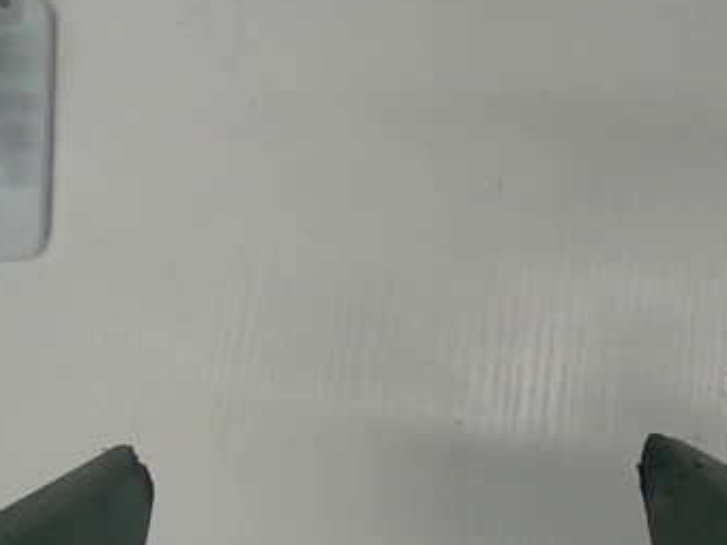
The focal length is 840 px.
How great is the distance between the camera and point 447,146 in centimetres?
30.3

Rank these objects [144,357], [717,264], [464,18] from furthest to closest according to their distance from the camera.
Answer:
[144,357] → [464,18] → [717,264]

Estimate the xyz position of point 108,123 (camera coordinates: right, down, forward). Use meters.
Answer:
(-0.102, -0.059, 0.347)

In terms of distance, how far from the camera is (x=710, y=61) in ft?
0.919

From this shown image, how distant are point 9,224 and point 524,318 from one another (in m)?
0.215

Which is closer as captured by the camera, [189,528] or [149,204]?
[189,528]

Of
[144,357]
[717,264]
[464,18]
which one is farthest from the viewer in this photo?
[144,357]

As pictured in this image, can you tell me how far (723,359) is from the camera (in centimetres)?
26.6

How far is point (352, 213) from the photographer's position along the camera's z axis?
311 mm

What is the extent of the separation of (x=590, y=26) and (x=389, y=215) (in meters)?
0.095

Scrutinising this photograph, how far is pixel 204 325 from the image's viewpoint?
12.70 inches

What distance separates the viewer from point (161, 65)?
1.123 ft

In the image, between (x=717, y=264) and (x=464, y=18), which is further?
(x=464, y=18)

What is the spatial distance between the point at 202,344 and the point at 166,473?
0.170 feet

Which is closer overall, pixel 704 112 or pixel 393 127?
pixel 704 112

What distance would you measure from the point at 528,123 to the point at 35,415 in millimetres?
224

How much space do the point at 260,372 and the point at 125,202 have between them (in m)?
0.089

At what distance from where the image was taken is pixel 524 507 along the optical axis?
27.8 centimetres

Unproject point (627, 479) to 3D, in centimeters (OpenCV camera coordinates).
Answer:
(8.8, 6.9, 27.0)

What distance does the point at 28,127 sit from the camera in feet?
1.173

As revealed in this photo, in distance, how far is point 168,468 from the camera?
32.0 centimetres

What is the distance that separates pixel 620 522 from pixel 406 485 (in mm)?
75

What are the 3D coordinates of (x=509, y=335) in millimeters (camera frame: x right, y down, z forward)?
(51, 22, 288)
